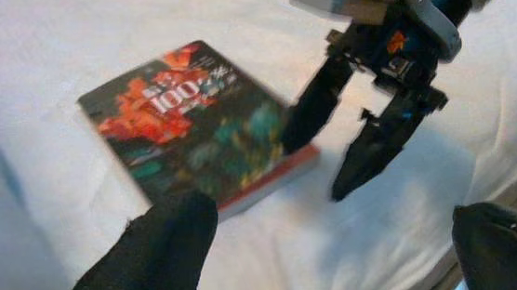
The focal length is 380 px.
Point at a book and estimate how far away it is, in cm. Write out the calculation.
Location: (195, 127)
Edge pixels: (130, 176), (262, 85)
Apparent span = sqrt((262 - 130)^2 + (176 - 85)^2) = 160 px
Physical span ≈ 14.7 cm
Distance from the camera = focal length * physical span / apparent span = 380 * 14.7 / 160 = 34.9 cm
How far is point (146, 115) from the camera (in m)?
0.35
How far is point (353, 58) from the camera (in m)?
0.23
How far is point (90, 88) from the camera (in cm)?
39.8
